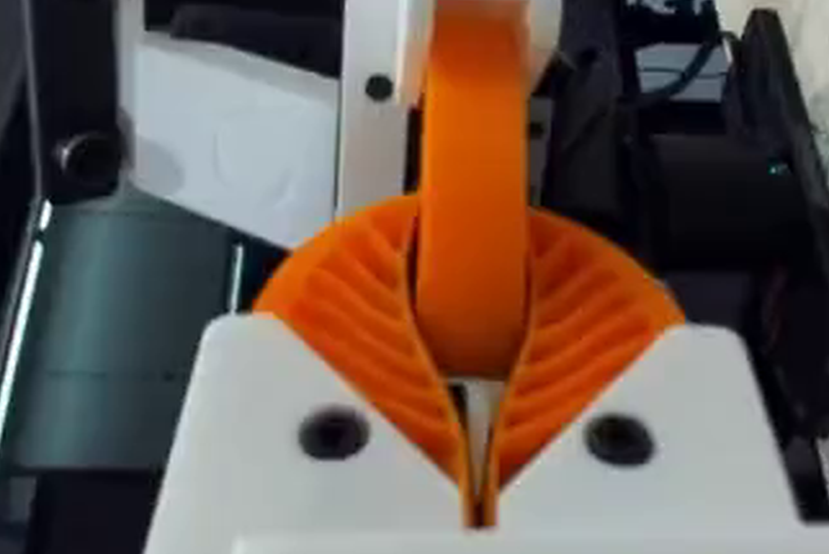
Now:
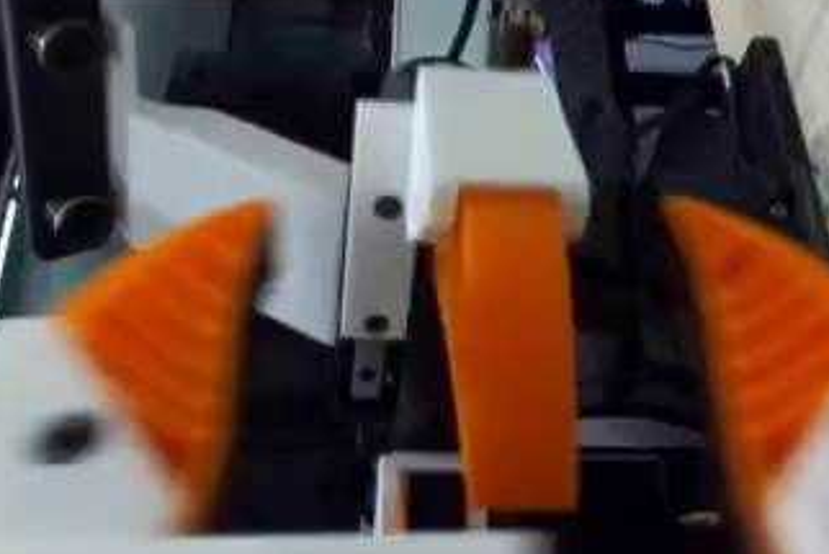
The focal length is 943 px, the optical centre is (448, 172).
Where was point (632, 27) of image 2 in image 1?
[643, 37]
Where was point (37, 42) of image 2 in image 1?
out of view
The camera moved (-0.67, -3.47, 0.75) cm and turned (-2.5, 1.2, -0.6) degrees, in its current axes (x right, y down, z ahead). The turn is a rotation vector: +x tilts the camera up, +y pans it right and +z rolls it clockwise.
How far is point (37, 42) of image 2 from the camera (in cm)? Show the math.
Match in image 1: out of view, so can't triangulate
Depth by eye ≈ 27.2 cm
